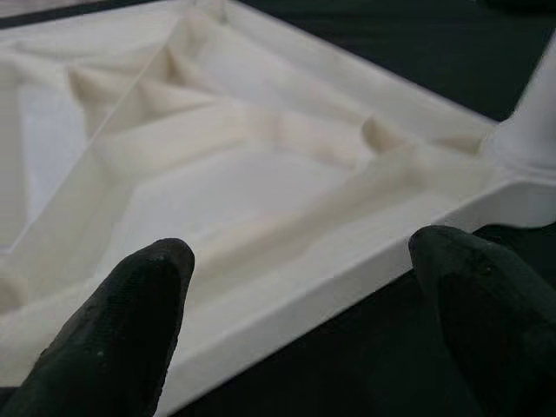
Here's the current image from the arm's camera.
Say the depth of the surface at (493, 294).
Around 6.6 cm
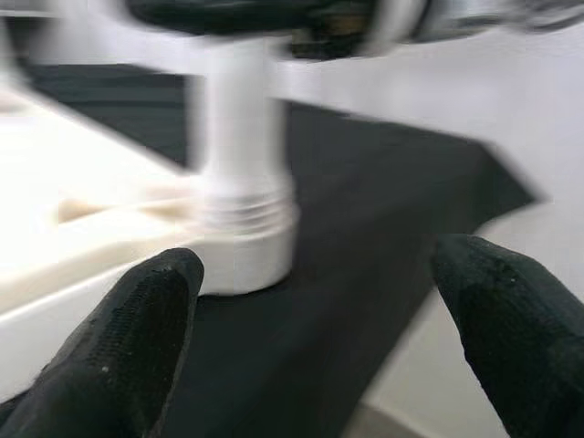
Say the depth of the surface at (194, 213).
Around 19.5 cm
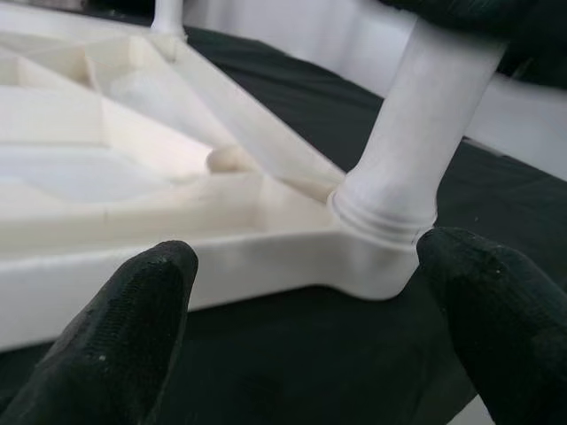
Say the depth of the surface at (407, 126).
Around 15.8 cm
